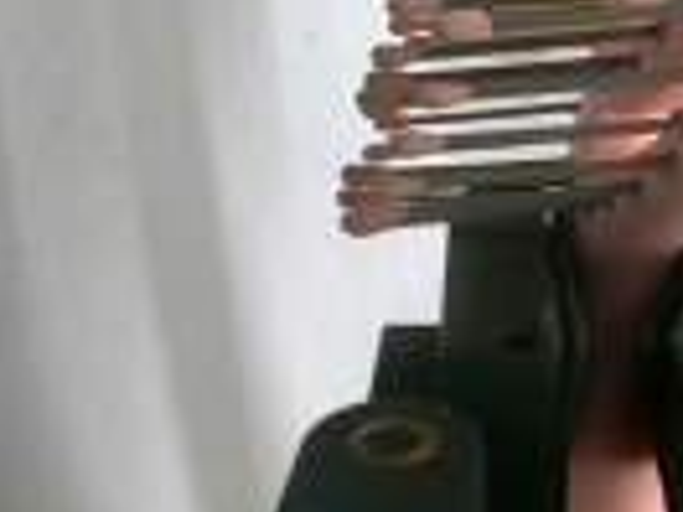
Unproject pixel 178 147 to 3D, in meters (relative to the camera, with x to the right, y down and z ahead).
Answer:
(-0.020, -0.014, 0.149)

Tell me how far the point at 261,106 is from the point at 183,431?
0.162ft

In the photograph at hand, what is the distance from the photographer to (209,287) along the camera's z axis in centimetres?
15.2

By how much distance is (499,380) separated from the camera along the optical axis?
0.08 meters

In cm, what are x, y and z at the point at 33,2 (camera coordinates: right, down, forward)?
(-3.3, -2.8, 12.8)

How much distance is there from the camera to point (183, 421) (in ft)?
0.48

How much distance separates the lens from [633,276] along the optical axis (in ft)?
0.30

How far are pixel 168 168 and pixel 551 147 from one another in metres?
0.07

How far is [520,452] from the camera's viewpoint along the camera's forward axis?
78 millimetres

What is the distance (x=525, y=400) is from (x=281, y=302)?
93mm

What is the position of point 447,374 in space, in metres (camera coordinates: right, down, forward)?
(0.008, 0.008, 0.079)

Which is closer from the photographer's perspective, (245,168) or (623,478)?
(623,478)

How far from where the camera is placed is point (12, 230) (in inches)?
4.85

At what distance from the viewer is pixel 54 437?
126 mm

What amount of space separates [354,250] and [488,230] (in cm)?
9.5

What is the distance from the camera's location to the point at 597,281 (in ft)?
0.30

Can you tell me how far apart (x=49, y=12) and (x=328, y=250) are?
6.4 centimetres

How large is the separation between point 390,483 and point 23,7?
0.261ft

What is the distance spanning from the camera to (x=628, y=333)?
0.09m
